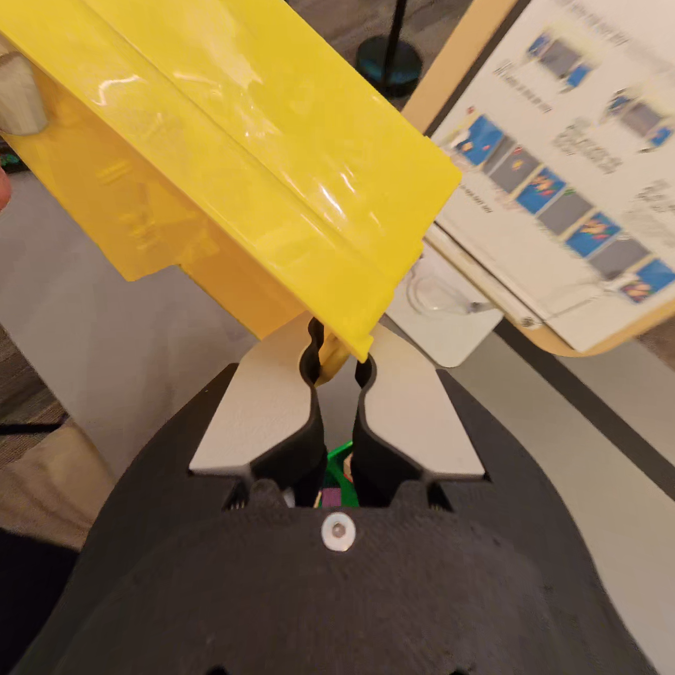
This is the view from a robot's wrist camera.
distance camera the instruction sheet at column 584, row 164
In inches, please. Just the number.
10.4

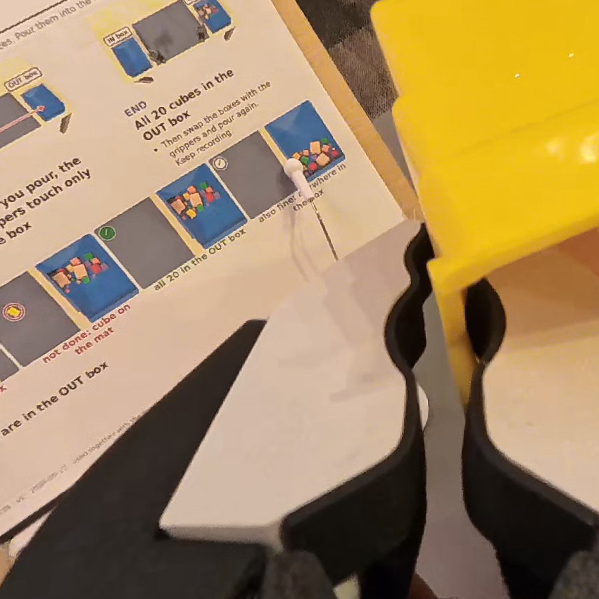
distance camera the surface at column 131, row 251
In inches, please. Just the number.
12.6

